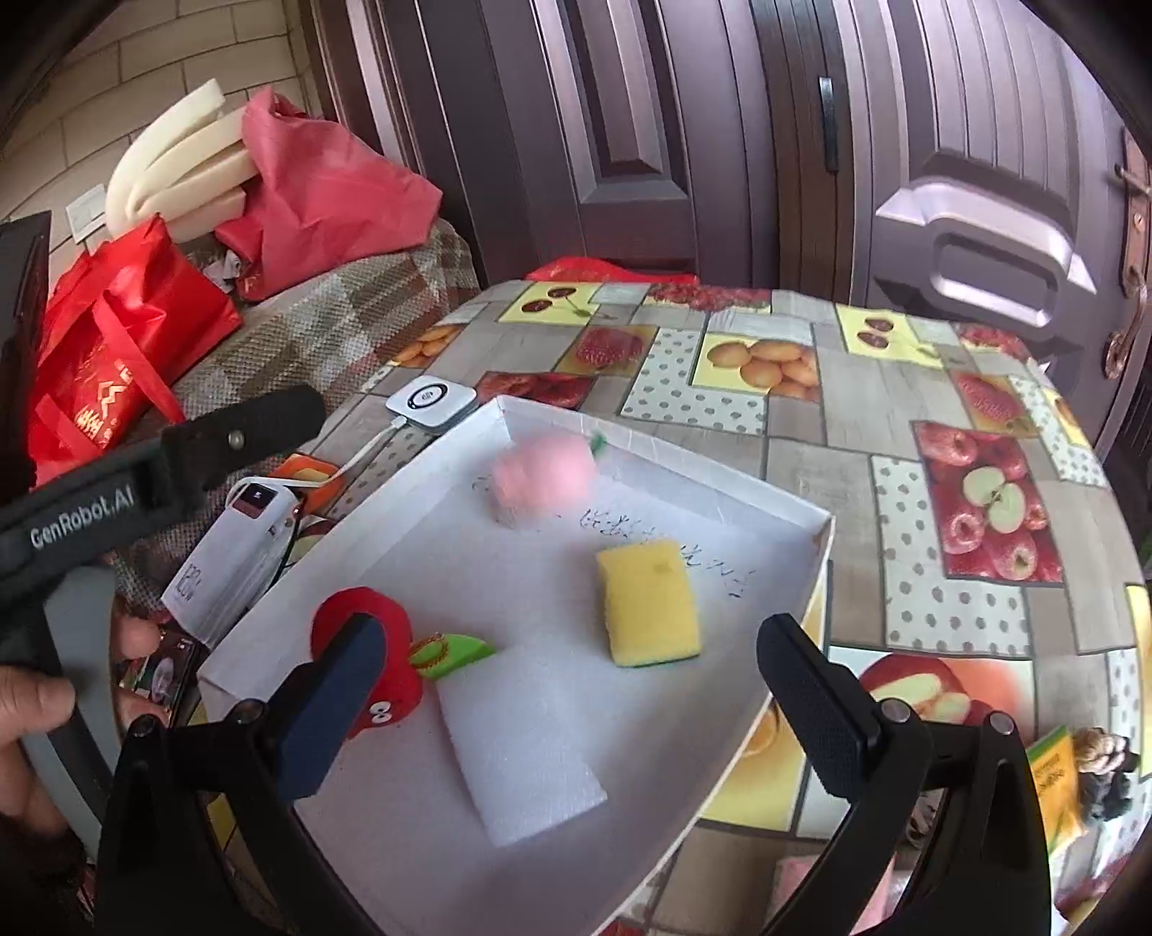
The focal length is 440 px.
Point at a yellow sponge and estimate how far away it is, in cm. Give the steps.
Pixel: (649, 609)
Endpoints: (605, 610), (692, 595)
Size in pixels = √((692 − 605)² + (610 − 595)²) = 88 px
Physical size ≈ 4.2 cm
Depth = focal length × physical size ÷ size in pixels = 440 × 4.2 ÷ 88 = 21.0 cm
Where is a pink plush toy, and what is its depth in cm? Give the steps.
Pixel: (546, 476)
Endpoints: (493, 486), (594, 463)
Size in pixels = √((594 − 493)² + (486 − 463)²) = 104 px
Physical size ≈ 6.2 cm
Depth = focal length × physical size ÷ size in pixels = 440 × 6.2 ÷ 104 = 26.2 cm
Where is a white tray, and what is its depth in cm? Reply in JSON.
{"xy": [394, 820], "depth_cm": 16.0}
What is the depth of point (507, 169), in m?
0.69
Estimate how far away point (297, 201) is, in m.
0.40
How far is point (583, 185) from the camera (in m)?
0.70
